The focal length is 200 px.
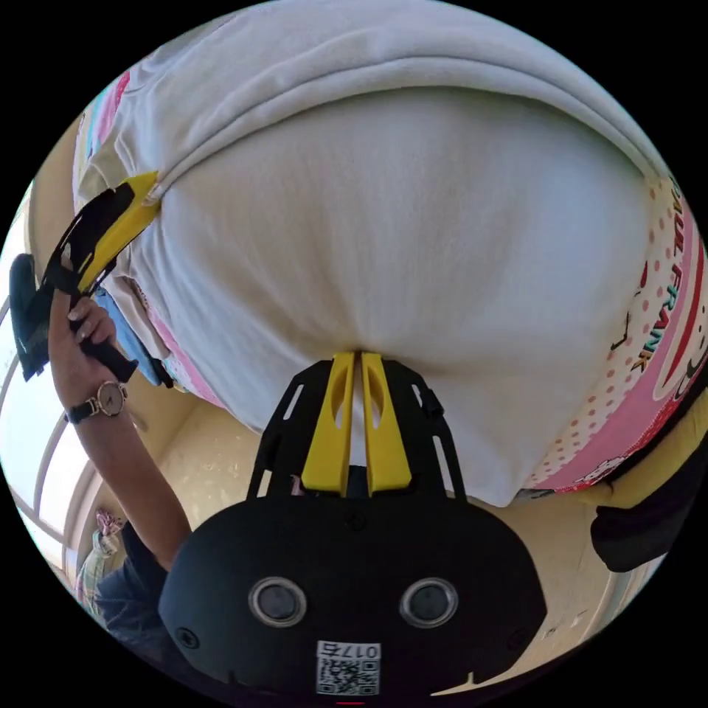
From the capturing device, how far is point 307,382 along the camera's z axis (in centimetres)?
9.6

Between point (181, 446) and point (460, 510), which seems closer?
point (460, 510)

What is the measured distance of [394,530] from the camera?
0.137 ft

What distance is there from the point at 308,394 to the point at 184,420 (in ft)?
6.008

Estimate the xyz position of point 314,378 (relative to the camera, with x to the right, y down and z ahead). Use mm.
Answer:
(-18, 8, 98)

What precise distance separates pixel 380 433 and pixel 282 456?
37 millimetres

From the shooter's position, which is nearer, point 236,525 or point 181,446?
point 236,525

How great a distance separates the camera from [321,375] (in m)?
0.101

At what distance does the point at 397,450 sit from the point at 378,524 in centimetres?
2.8

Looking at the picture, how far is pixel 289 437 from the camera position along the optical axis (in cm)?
7.2

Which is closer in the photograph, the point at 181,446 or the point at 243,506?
the point at 243,506

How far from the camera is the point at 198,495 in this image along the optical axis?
2.956ft

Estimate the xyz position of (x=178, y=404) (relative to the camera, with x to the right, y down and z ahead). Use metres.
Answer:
(-1.338, 0.327, 1.223)

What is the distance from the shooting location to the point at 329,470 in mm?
62

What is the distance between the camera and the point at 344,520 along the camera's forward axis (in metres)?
0.044

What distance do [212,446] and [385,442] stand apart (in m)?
1.535

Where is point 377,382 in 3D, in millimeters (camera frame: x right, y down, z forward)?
(12, 10, 99)

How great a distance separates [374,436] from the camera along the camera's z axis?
0.073 meters

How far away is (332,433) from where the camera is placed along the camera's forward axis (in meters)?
0.073
